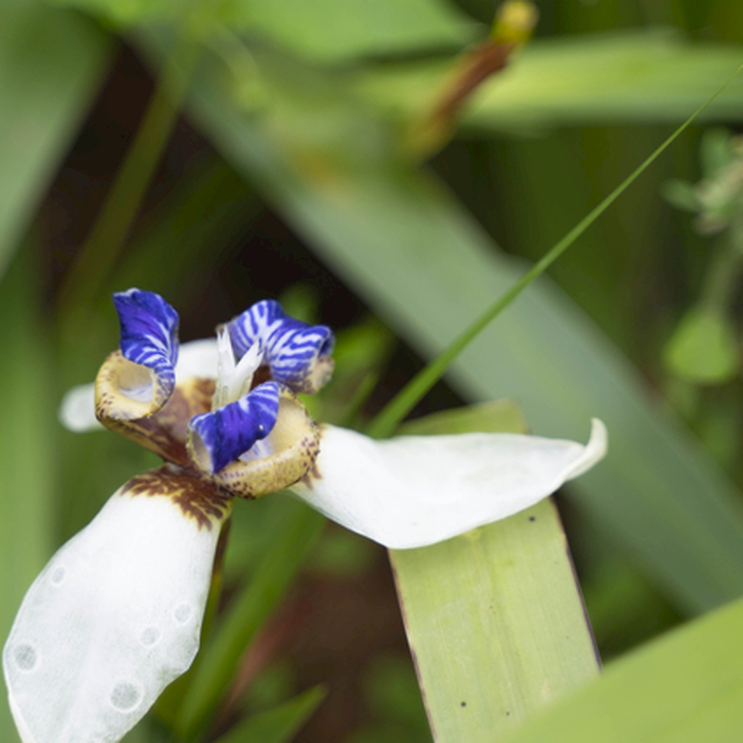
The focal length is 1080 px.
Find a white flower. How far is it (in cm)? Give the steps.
Location: (186, 505)
Endpoints: (4, 666), (601, 424)
Apparent span = √((601 - 4)² + (666 - 424)²) = 644 px
Physical span ≈ 7.5 cm
Distance from the camera = focal length × physical span / apparent span = 1080 × 7.5 / 644 = 12.6 cm
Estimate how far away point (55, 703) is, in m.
0.114
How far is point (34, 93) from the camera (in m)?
0.196
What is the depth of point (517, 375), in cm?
18.1
